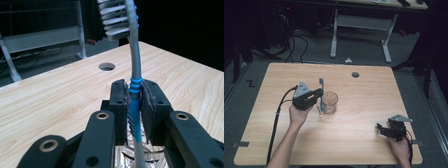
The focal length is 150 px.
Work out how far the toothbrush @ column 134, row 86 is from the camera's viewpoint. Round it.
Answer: 10 cm
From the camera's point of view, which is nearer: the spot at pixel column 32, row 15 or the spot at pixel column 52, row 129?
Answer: the spot at pixel column 52, row 129
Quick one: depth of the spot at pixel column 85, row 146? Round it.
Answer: 5 cm
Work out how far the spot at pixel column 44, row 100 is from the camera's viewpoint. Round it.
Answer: 33 cm
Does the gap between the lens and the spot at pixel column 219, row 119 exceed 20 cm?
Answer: yes
